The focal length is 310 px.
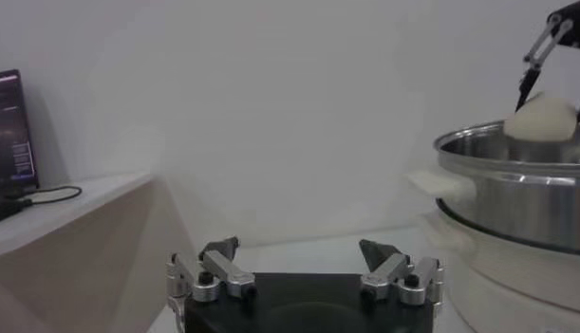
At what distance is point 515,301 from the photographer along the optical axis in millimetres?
295

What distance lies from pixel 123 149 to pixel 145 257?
259 millimetres

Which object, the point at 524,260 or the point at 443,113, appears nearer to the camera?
the point at 524,260

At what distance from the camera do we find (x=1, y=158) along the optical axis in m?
0.676

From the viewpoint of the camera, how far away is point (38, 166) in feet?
2.371

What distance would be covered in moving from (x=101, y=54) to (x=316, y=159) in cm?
51.0

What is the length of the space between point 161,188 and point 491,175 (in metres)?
0.629

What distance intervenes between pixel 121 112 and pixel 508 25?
2.590 feet

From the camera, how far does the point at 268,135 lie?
653mm

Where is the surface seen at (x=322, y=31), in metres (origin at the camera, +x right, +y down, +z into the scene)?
(0.062, -0.260, 0.609)

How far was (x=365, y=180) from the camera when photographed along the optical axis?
2.129 ft

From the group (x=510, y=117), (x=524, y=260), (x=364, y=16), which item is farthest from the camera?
(x=364, y=16)

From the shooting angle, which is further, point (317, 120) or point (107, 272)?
point (107, 272)

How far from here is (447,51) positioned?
595 millimetres

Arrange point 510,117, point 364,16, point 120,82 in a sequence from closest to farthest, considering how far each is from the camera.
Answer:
point 510,117
point 364,16
point 120,82

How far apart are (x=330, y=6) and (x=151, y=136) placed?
457mm

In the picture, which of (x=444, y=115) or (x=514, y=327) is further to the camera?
(x=444, y=115)

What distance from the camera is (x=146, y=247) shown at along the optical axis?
0.729m

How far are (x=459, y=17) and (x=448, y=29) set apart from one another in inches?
1.11

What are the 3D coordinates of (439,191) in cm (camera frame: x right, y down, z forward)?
(14.9, 2.5, 31.4)

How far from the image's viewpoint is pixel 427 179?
13.65 inches

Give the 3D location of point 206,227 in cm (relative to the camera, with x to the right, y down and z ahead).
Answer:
(-18.9, 13.7, 70.4)

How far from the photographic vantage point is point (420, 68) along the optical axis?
604mm
